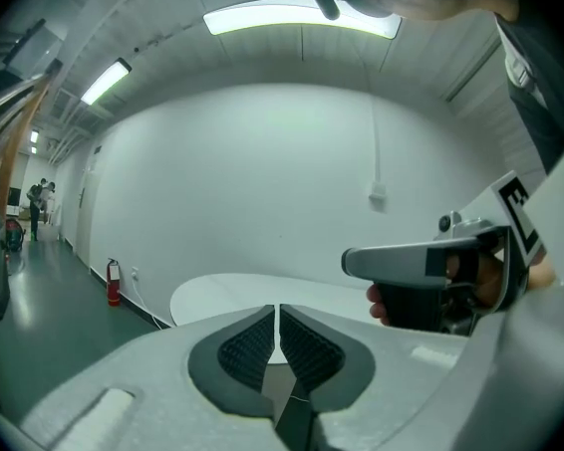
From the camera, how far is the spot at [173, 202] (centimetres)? 100.9 cm
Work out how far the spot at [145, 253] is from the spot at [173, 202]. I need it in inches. 21.0 in
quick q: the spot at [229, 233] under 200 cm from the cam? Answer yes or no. yes
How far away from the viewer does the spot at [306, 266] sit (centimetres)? 85.3 cm
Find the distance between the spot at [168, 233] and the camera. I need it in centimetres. 99.5 cm
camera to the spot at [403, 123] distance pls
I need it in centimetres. 84.3 cm
